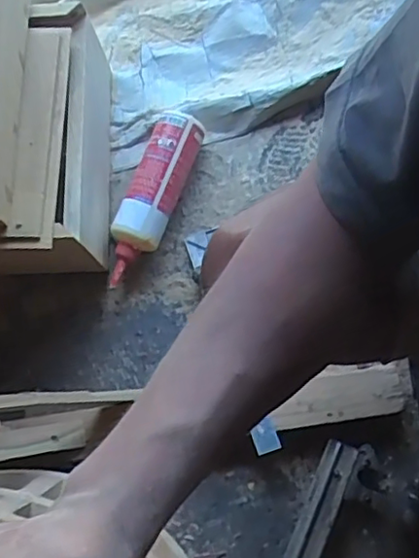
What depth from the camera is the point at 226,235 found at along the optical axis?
43.8 cm

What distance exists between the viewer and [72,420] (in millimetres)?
755

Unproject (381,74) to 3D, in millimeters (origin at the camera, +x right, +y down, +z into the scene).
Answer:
(92, -110, 329)

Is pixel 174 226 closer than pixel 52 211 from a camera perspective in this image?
No

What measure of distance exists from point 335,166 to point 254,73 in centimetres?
57.1

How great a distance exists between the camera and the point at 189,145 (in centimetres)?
80.6

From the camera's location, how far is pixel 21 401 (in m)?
0.606

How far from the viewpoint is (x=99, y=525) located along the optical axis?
293 millimetres

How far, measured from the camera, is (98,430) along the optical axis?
755mm

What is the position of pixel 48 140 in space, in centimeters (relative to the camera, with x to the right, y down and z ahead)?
(-18.5, -15.9, 71.0)

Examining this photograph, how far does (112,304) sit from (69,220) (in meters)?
0.160

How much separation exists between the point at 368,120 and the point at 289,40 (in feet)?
1.973

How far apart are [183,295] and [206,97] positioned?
0.905 feet

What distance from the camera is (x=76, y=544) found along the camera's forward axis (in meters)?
0.281

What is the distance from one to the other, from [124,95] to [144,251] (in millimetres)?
235

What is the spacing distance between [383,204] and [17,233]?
465 millimetres

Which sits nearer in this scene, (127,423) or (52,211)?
(127,423)

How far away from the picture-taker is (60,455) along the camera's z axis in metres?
0.725

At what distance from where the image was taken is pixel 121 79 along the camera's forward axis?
0.883 metres

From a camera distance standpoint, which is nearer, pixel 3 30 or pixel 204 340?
pixel 204 340

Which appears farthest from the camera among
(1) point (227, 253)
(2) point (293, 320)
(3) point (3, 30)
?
(3) point (3, 30)

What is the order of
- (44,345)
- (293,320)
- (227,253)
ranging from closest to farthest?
(293,320)
(227,253)
(44,345)

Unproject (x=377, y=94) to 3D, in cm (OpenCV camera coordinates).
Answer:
(8.8, -9.7, 32.3)
